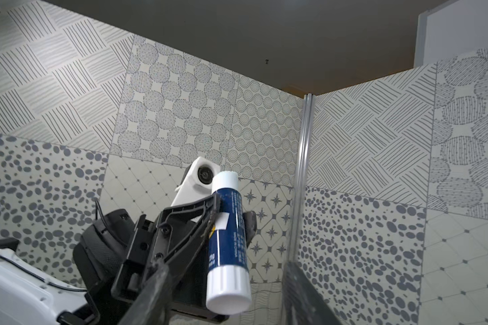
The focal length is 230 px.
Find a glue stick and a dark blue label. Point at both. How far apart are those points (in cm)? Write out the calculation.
Glue stick: pixel (228, 297), depth ≈ 11.9 cm
Dark blue label: pixel (226, 240), depth ≈ 13.8 cm
Gap across the image ≈ 2.1 cm
Depth gap = 13.8 − 11.9 = 1.9 cm
Straight-line distance = √(gap across the image² + depth gap²) = √(2.1² + 1.9²) = 2.8 cm
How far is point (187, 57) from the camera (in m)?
0.713
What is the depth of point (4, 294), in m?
0.250
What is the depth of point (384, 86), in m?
0.650
